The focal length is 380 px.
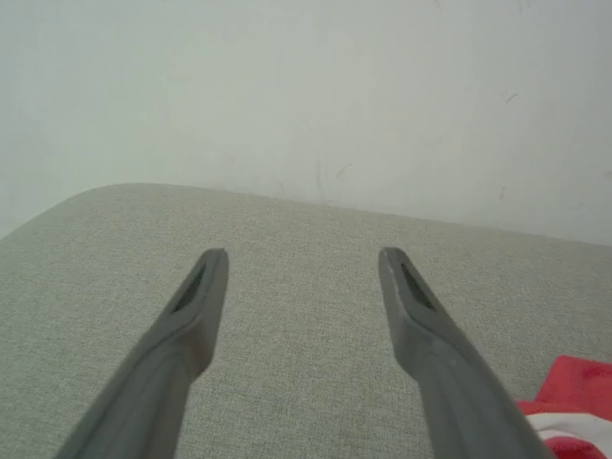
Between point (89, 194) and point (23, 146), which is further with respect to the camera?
point (23, 146)

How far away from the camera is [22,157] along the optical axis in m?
0.690

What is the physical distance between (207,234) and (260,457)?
22.4 centimetres

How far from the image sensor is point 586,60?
0.432 meters

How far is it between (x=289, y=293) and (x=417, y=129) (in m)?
0.332

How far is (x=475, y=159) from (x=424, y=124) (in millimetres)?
87

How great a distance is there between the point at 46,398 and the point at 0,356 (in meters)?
0.057

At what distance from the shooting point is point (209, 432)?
20.4cm

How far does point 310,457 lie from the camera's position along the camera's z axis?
0.194m

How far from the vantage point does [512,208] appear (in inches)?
21.41

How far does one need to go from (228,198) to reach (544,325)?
13.55 inches

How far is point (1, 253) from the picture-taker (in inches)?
14.10

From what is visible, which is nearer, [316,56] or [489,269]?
[489,269]

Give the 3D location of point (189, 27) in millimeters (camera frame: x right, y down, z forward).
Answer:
(-156, -271, 516)

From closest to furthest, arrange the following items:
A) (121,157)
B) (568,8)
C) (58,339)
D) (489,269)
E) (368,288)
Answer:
(58,339)
(368,288)
(489,269)
(568,8)
(121,157)

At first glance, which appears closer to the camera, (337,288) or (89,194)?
(337,288)

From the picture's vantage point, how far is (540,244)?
15.38 inches

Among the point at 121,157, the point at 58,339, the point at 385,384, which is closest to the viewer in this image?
the point at 385,384

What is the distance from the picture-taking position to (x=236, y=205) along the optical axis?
1.453 ft

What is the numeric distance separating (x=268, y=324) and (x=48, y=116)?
594 millimetres

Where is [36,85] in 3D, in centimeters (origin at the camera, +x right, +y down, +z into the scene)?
(-42.6, -22.8, 60.8)

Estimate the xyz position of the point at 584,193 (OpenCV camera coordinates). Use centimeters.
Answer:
(38.5, -5.0, 51.0)

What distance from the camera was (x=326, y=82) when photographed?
0.514 m
